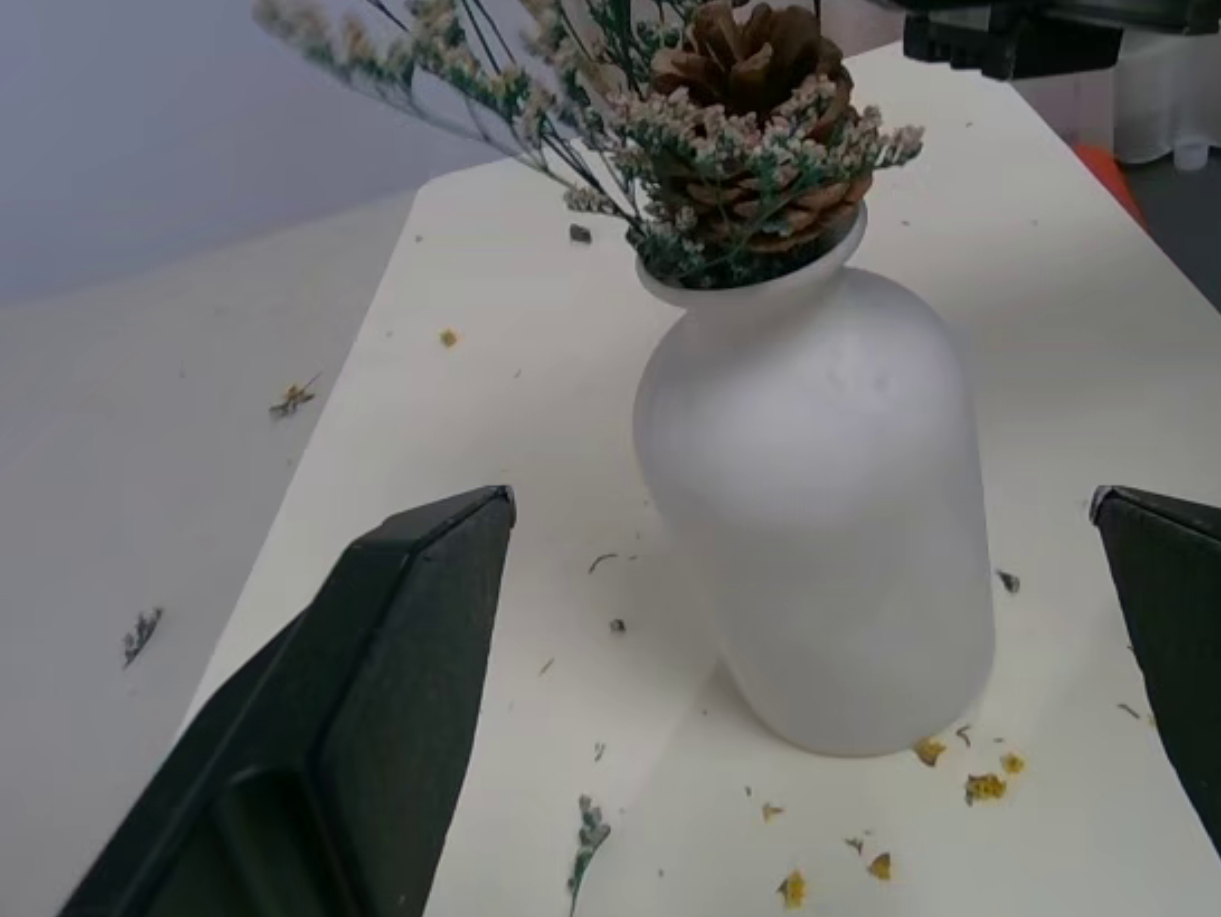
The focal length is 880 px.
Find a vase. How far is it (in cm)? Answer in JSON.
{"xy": [808, 448], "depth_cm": 16.5}
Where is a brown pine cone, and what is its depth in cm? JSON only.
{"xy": [748, 68], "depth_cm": 13.2}
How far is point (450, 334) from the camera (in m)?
0.458
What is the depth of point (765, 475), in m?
0.168
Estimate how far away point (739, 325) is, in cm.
16.4
